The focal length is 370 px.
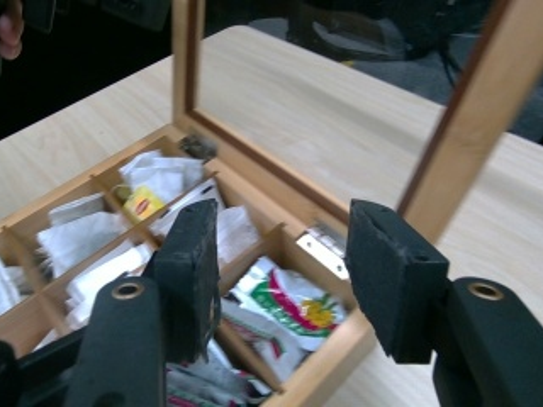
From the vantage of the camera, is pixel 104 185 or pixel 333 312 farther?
pixel 104 185

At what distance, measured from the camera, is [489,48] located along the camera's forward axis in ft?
0.451

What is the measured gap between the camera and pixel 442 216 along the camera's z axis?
0.573ft

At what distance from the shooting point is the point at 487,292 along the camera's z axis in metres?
0.069

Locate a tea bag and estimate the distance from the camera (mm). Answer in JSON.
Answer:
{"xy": [291, 304], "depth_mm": 218}

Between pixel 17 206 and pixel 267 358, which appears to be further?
pixel 17 206

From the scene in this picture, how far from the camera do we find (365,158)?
207 millimetres

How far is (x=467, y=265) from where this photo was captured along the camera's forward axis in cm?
29.7

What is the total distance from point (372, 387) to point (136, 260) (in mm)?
176

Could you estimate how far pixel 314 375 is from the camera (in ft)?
0.585

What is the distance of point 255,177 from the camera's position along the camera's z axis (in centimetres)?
26.1

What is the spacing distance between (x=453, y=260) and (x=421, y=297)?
0.256 metres

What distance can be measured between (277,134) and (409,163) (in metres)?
0.089

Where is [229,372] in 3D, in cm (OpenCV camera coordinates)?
(-2.0, 8.3, 17.9)

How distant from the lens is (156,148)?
11.91 inches

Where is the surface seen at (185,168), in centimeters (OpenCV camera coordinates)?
(-6.6, -2.7, 28.2)

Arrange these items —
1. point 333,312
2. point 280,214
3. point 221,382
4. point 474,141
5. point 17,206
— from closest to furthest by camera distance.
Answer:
point 474,141
point 221,382
point 333,312
point 280,214
point 17,206

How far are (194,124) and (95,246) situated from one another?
4.72 inches
